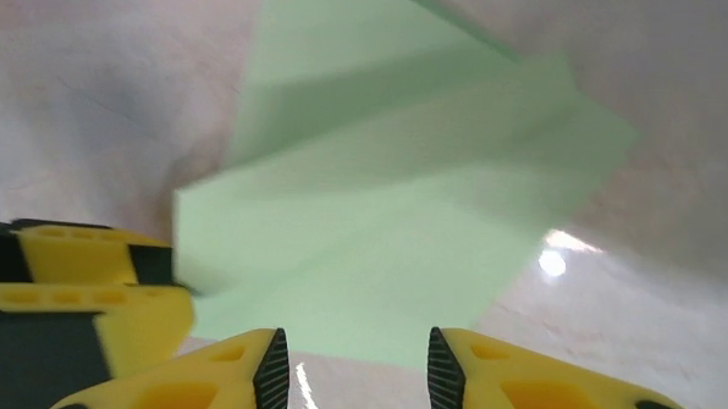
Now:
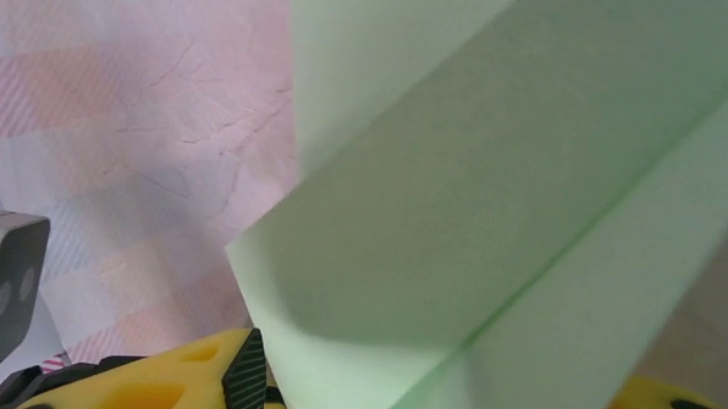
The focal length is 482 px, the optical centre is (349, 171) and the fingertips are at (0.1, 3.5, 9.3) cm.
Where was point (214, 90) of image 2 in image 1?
[170, 27]
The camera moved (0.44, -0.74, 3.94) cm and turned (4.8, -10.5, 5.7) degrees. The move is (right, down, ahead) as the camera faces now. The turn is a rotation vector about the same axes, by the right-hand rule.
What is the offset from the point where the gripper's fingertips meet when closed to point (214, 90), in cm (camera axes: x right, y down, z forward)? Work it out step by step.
In image 1: (170, 27)
Lens distortion: small
Corrected for the turn = (170, 27) rotated by (-4.8, 10.5, -5.7) degrees = (257, 89)
Disparity in x = 257 - 214 = 43 px
Pixels from centre = 257 - 349 = -92 px
Depth = (focal length × move right - pixels from centre × move ahead) / disparity = (482 × 0.44 - (-92) × 3.94) / 43 = (212.08 - (-362.48)) / 43 = 574.56 / 43 = 13.4 cm
Right of the camera = (x - centre x) × depth / focal length = (214 - 349) × 13.4 / 482 = -3.8 cm
Down from the camera = (y - centre y) × depth / focal length = (90 - 171) × 13.4 / 482 = -2.3 cm
From the fingertips = (right, down, depth) - fingertips = (-3.8, -2.3, 13.4) - (0.1, 3.5, 9.3) = (-3.9, -5.8, 4.1) cm
Would the fingertips close on that exact spot? no
